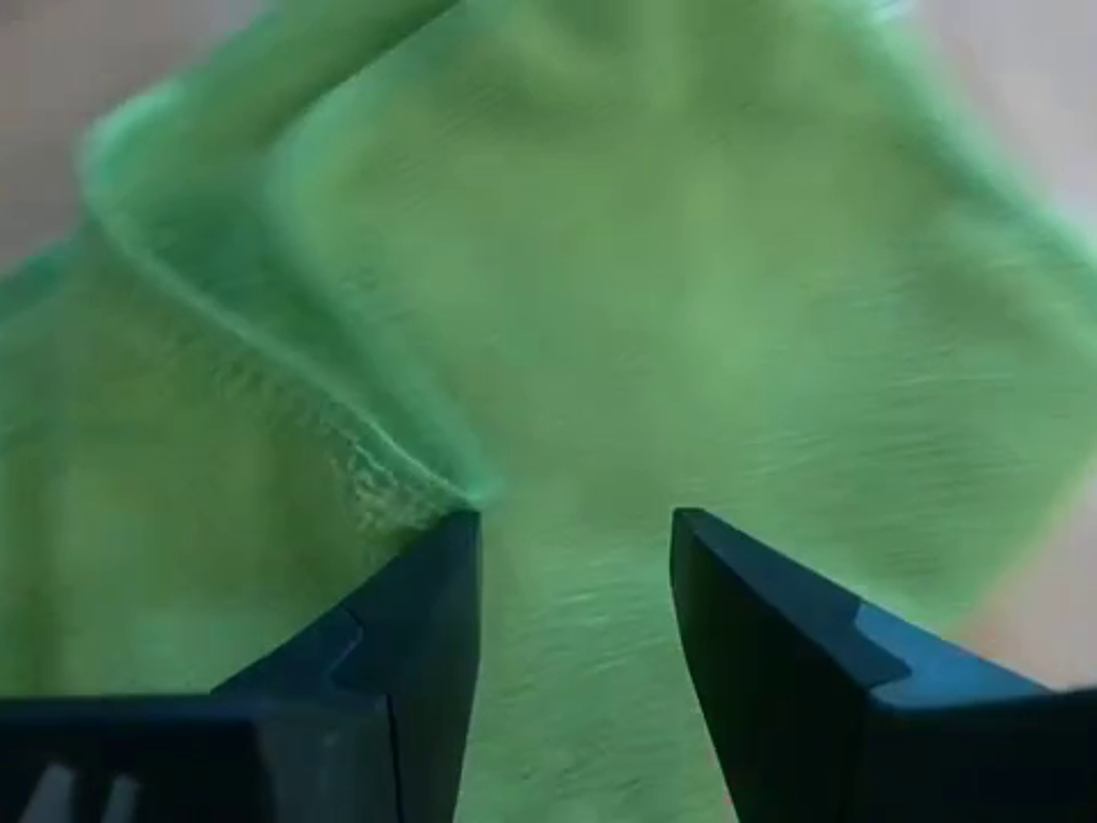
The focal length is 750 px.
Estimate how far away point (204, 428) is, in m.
0.126
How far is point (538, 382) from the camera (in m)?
0.140
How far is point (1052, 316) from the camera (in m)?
0.139
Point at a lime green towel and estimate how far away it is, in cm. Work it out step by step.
Pixel: (577, 264)
Endpoints: (147, 92), (697, 714)
Size in the image = sqrt((697 - 147)^2 + (714 - 92)^2) = 830 px
Real size ≈ 14.7 cm
Distance = focal length * real size / size in the image = 750 * 14.7 / 830 = 13.3 cm
